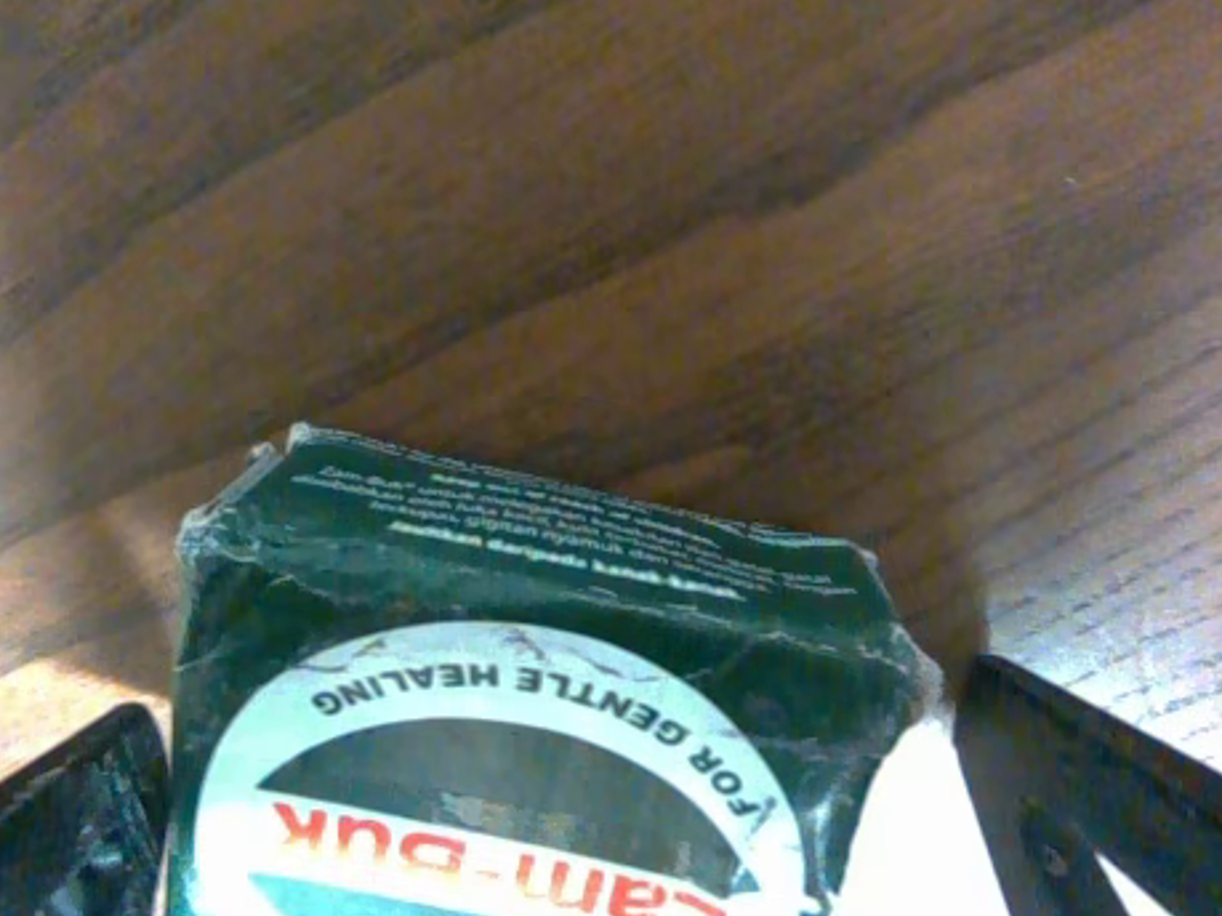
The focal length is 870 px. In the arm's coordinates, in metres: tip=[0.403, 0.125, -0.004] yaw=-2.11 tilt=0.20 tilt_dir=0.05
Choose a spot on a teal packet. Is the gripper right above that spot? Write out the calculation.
Teal packet: pixel (549, 693)
Going straight down, the gripper lands at: (535, 763)
Gap right in the image ≈ 0.003 m
Gap up in the image ≈ 0.020 m
Image right, in the arm's axes = (cos(yaw), sin(yaw)) = (cos(-2.11), sin(-2.11)) = (-0.513, -0.858)
Image up, in the arm's axes = (-sin(yaw), cos(yaw)) = (0.858, -0.513)
Move = gap right × image right + gap up × image up = 0.003 × (-0.513, -0.858) + 0.020 × (0.858, -0.513) = (0.016, -0.013) m
New position = tip + move = (0.403, 0.125) + (0.016, -0.013) = (0.419, 0.112) m
Length of the move = √(0.016² + (-0.013)²) = 0.021 m
Lined up (within 0.02 m)? 0.021 ≥ 0.02, so no
